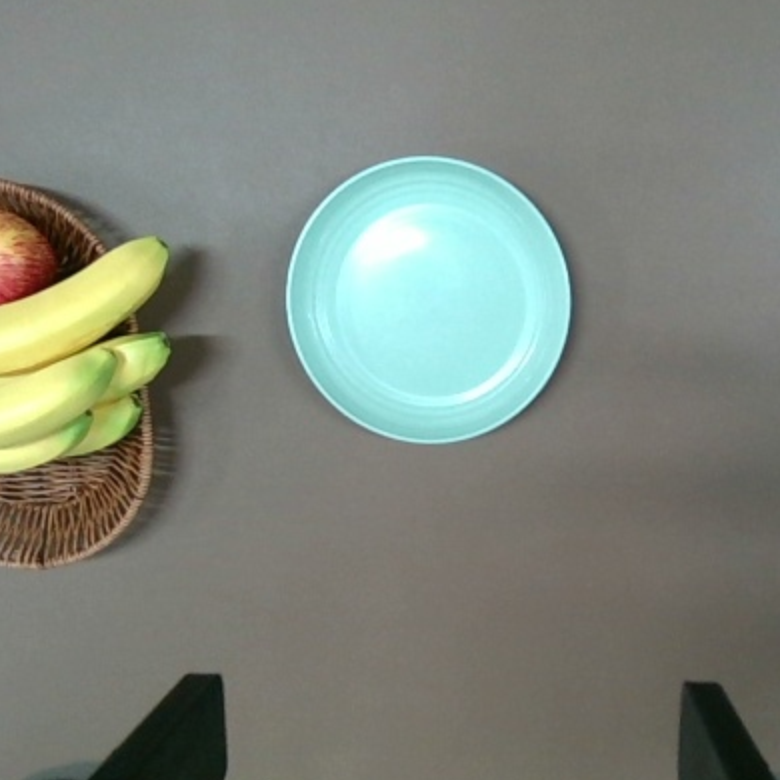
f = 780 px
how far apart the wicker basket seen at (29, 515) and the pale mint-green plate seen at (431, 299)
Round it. ~35 cm
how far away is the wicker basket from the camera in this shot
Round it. ~59 cm
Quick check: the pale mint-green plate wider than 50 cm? No
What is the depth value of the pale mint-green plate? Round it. ~56 cm
